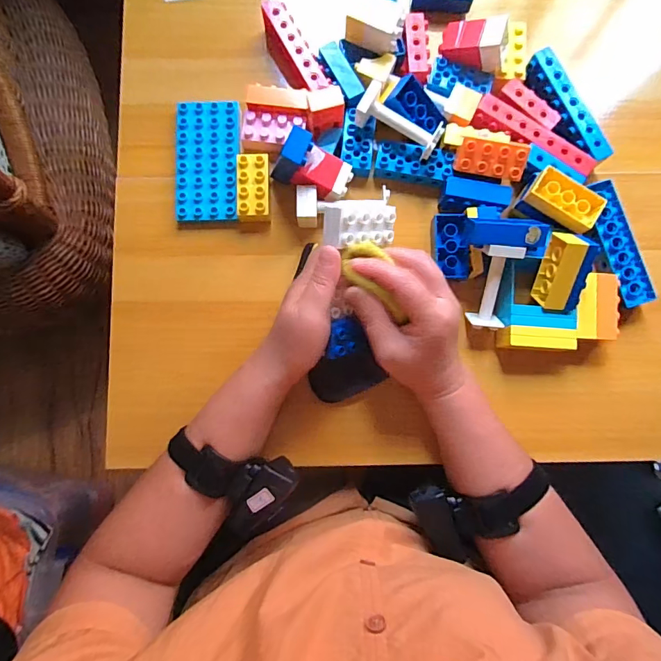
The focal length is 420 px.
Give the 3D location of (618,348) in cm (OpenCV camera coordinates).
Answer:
(29.6, 1.9, 43.6)

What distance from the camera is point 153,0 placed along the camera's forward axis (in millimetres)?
465

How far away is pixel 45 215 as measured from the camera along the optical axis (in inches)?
23.47

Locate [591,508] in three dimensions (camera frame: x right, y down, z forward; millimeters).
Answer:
(374, 255, 608)

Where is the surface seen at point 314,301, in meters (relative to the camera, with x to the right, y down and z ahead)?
(-0.012, -0.023, 0.334)

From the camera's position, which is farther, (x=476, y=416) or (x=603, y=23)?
(x=603, y=23)

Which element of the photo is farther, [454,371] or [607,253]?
[607,253]

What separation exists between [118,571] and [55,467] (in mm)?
722

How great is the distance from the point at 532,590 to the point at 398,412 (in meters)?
0.183

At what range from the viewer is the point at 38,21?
2.245 feet

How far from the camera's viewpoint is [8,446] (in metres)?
0.912

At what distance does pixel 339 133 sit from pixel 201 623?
425mm

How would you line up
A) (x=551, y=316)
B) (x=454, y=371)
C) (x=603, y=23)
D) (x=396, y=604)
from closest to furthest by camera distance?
(x=396, y=604)
(x=454, y=371)
(x=551, y=316)
(x=603, y=23)

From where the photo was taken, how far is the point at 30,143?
0.600m

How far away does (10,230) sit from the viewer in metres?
0.562

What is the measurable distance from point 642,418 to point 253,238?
1.478ft

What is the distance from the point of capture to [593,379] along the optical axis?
443 millimetres

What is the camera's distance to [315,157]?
0.405 meters

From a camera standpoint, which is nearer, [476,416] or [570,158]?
[476,416]

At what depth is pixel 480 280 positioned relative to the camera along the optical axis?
0.411m

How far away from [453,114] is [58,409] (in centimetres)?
93.1

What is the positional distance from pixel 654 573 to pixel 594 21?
164.9 cm

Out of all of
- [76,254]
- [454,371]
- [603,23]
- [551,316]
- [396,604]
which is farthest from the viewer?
[603,23]
